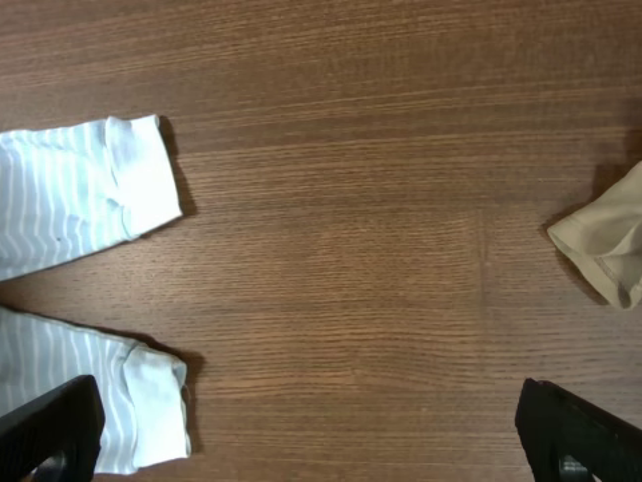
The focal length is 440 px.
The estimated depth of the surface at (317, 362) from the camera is 26 cm.
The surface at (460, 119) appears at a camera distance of 25 cm.
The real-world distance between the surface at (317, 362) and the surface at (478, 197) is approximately 13 cm.
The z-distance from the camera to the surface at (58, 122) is 28 cm.
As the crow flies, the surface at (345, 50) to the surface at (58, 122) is 19 cm.
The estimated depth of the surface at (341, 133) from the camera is 26 cm.
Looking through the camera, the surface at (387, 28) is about 26 cm away.
